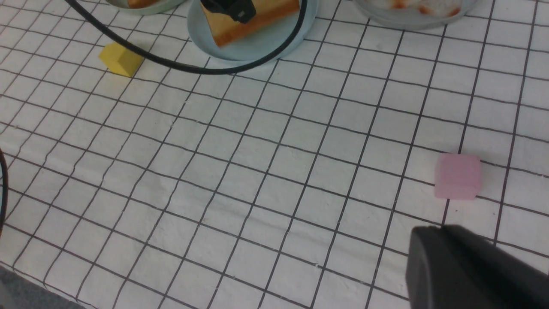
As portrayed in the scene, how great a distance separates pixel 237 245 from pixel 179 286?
2.85 inches

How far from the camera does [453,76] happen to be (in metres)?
0.459

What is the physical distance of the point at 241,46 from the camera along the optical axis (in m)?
0.538

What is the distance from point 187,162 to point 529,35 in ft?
1.435

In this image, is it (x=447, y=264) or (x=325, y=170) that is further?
(x=325, y=170)

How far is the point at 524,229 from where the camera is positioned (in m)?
0.367

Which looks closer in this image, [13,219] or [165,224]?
[165,224]

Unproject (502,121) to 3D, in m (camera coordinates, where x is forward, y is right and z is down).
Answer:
(0.421, 0.237, -0.043)

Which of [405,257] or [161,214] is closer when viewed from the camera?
[405,257]

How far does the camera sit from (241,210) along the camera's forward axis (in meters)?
0.431

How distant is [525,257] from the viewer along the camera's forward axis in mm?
354

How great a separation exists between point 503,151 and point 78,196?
19.27 inches

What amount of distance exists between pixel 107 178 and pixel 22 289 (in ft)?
0.526

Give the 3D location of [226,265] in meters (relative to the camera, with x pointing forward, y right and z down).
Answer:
(0.406, -0.059, 0.108)

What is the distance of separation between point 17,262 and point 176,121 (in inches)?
9.74

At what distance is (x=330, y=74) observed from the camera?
0.494 metres

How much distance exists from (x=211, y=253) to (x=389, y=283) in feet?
0.602

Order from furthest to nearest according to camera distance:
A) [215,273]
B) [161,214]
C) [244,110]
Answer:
[244,110], [161,214], [215,273]

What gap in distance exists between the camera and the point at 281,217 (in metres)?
0.419

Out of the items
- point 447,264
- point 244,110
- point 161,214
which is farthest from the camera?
point 244,110

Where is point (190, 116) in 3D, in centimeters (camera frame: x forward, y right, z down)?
(50.6, -12.0, -5.9)

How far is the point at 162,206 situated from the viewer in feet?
1.484

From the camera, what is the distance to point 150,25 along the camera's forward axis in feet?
1.975
